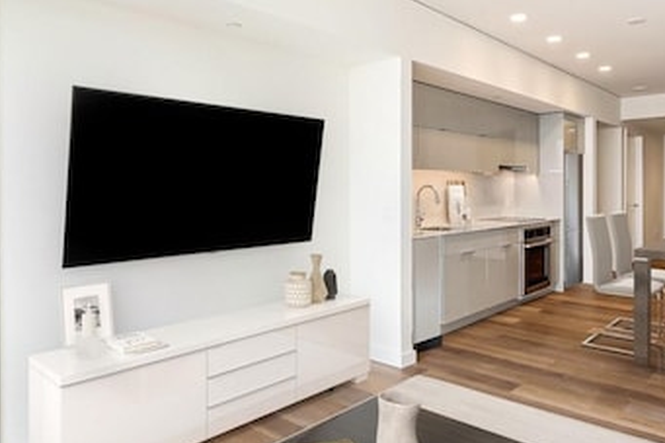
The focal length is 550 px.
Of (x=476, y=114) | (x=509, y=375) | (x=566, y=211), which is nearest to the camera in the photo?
(x=509, y=375)

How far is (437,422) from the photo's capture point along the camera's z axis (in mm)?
2210

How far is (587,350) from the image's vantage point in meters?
4.26

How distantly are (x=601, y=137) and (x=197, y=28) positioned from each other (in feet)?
21.9

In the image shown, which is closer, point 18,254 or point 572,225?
point 18,254

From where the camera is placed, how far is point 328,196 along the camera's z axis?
162 inches

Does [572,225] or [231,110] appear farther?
[572,225]

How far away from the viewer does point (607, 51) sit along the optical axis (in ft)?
17.1

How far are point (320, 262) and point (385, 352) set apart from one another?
3.10 ft

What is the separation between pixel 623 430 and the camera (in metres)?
2.90

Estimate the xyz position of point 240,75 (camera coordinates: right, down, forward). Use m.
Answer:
(-0.57, -0.93, 3.47)

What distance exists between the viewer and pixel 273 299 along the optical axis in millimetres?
3766

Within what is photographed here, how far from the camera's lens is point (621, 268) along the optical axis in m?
4.82

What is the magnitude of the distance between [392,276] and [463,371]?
84 centimetres

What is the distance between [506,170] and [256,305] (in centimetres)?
393

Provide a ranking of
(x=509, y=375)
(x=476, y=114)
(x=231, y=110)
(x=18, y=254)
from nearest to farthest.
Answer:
1. (x=18, y=254)
2. (x=231, y=110)
3. (x=509, y=375)
4. (x=476, y=114)

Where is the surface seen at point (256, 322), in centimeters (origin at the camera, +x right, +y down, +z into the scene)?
(-42, 57, 316)

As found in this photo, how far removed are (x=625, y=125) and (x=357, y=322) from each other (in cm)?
649

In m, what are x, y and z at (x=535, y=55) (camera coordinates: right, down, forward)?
(2.12, -1.72, 5.49)

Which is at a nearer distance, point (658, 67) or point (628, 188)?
point (658, 67)

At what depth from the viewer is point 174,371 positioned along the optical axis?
8.91 feet

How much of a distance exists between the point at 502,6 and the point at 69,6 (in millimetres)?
2934

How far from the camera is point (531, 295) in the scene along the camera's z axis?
19.9 ft
